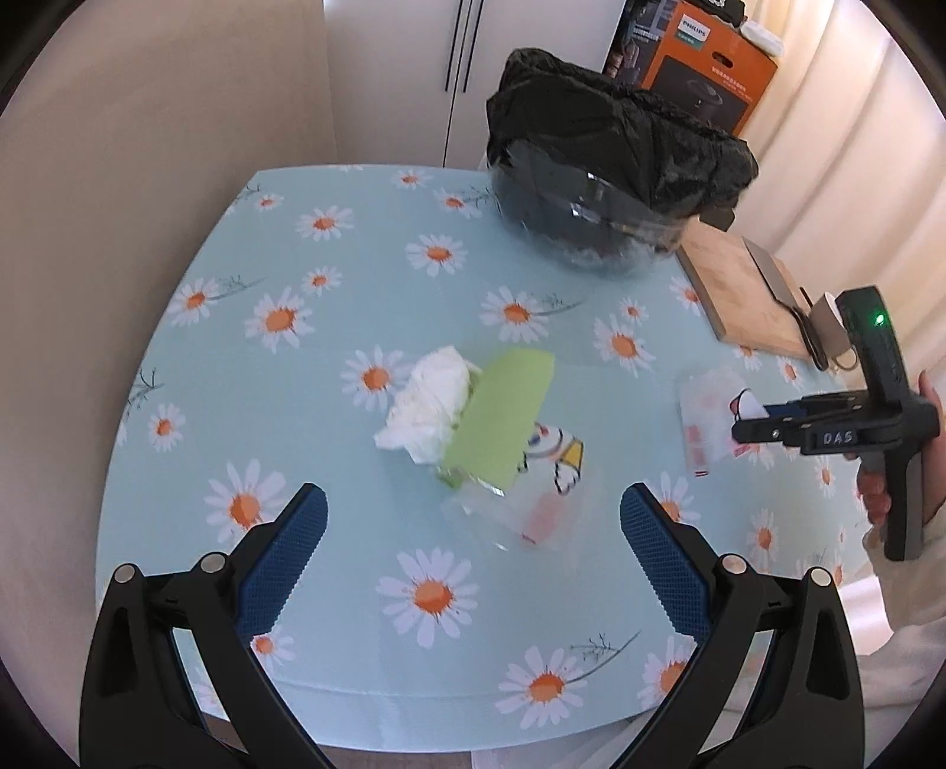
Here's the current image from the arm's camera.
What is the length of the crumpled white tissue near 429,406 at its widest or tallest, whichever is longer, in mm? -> 67 millimeters
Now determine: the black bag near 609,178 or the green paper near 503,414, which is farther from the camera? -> the black bag
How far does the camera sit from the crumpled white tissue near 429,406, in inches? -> 8.1 inches
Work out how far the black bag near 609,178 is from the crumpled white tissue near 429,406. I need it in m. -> 0.222 meters
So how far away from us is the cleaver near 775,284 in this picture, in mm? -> 433 millimeters
